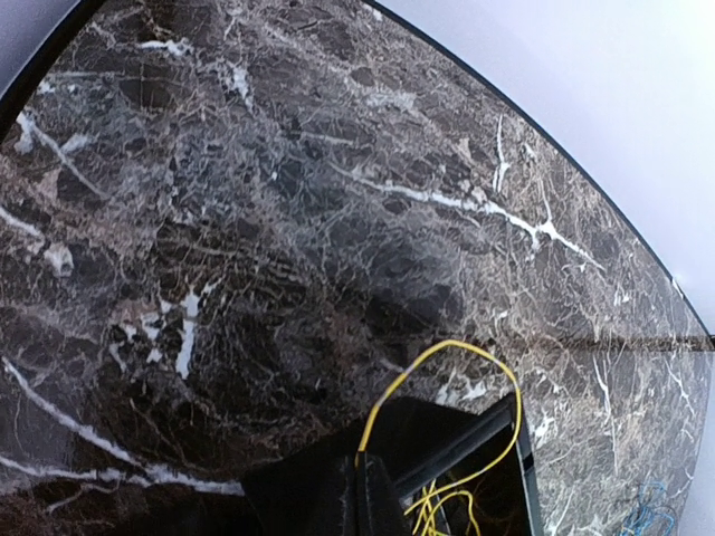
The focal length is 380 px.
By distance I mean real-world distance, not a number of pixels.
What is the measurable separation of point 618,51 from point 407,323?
26.7 centimetres

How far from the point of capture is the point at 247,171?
0.603 ft

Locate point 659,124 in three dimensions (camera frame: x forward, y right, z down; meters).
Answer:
(0.253, 0.285, -0.133)

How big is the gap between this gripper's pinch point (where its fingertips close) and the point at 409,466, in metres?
0.036

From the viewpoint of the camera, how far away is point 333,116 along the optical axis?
0.685ft

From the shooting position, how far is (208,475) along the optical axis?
0.158 m

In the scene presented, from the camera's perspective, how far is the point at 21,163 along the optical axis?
13.3cm

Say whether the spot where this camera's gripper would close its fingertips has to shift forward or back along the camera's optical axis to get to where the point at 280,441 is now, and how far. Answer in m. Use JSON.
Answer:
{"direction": "forward", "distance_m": 0.083}

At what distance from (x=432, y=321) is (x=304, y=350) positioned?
80mm

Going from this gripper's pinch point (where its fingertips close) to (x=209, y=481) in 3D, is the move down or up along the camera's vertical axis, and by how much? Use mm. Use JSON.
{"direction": "down", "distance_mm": 48}

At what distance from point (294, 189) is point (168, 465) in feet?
0.495

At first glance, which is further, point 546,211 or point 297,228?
point 546,211

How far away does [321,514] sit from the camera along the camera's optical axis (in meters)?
0.067

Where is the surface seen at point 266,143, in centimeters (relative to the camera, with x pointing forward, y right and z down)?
(19.0, -4.3, -6.6)

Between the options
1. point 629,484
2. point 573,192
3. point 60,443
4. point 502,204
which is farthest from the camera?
point 629,484

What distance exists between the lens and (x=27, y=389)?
4.94 inches

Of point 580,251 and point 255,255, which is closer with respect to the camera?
point 255,255

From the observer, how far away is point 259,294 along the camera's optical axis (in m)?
0.180

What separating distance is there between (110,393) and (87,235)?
0.238ft

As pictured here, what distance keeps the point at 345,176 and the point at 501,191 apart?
0.414ft

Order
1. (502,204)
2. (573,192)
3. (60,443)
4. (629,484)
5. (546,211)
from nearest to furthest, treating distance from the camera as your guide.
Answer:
(60,443), (502,204), (546,211), (573,192), (629,484)

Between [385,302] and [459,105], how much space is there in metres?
0.158

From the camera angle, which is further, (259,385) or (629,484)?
(629,484)

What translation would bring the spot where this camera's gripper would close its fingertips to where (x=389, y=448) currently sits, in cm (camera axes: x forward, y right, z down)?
(4.7, 1.4, 1.6)

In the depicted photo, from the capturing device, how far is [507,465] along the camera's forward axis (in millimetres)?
145

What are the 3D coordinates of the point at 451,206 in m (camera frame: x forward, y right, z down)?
(0.239, 0.067, -0.041)

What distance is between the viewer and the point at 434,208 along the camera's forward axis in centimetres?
23.2
